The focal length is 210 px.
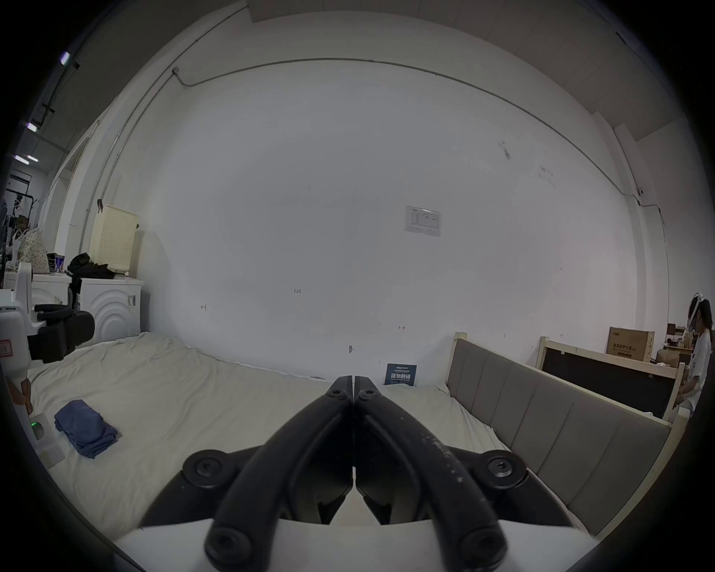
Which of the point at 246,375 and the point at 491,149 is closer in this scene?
the point at 246,375

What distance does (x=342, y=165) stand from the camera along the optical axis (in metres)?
1.181

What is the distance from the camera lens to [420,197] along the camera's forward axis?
119.4 centimetres

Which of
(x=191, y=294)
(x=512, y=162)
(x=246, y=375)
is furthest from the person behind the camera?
(x=512, y=162)

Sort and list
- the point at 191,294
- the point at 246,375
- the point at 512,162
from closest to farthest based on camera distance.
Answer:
the point at 246,375
the point at 191,294
the point at 512,162

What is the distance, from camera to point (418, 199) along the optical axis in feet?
3.917

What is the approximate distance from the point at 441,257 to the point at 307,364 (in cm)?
100.1

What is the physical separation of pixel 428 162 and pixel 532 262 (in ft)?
3.403

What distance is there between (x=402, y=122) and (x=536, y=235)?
130.3 cm

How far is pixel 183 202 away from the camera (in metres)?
1.142

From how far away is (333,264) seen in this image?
1169 mm

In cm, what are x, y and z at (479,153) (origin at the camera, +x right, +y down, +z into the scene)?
(92.0, -100.0, 121.7)

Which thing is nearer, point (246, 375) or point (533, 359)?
point (246, 375)

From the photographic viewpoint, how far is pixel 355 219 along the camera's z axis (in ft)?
3.868

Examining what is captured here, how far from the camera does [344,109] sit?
3.895ft

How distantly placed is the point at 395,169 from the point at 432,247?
545mm

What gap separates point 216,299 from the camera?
3.737ft

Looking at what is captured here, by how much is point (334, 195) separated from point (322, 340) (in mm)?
844

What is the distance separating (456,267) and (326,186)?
92.6 centimetres

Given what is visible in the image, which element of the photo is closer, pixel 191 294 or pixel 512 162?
pixel 191 294

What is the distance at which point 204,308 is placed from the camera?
3.721 feet

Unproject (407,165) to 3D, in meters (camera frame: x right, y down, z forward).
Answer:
(0.318, -0.782, 1.196)

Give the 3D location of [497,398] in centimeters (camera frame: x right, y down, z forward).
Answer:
(52.0, 41.5, 60.3)
